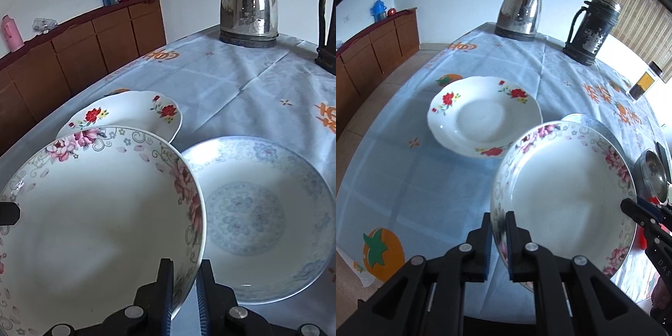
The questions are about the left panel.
- depth at the pink-flowered plate located at x=87, y=232 (mm): 164
- the blue-patterned plate located at x=261, y=221 distance from lens (mm): 213
- estimated depth of pixel x=235, y=228 (mm): 212
- camera depth of pixel x=186, y=208 (mm): 141
